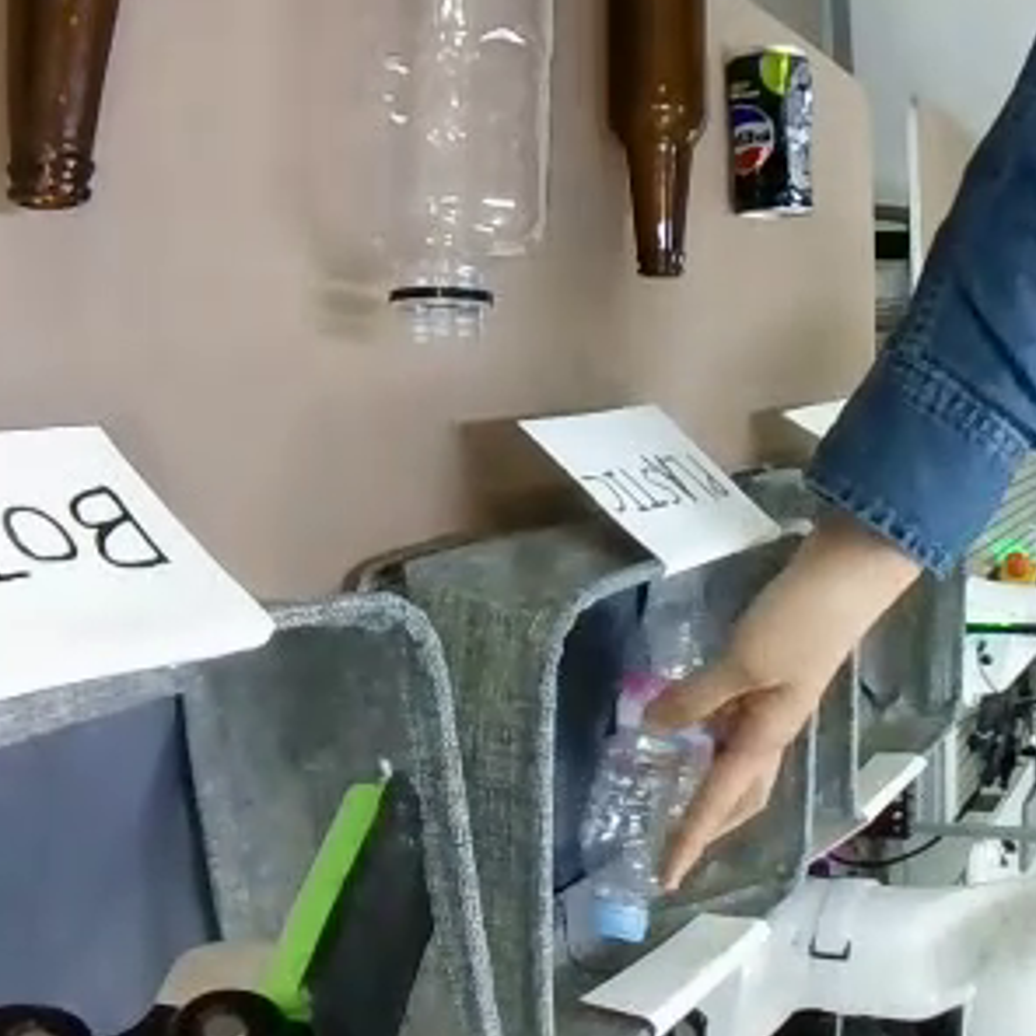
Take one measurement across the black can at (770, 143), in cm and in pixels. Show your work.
True span: about 11.3 cm
Endpoints: (770, 50), (770, 218)
Span in the image = 218 - 50 = 168 px
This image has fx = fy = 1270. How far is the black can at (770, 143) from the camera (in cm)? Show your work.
Distance from the camera = focal length * true span / span in the image = 1270 * 11.3 / 168 = 85.4 cm
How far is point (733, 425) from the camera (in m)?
0.837
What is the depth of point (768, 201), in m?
0.826
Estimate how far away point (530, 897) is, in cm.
46.3
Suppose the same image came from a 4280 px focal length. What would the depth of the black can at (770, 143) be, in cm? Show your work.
Distance from the camera = focal length * true span / span in the image = 4280 * 11.3 / 168 = 287.9 cm
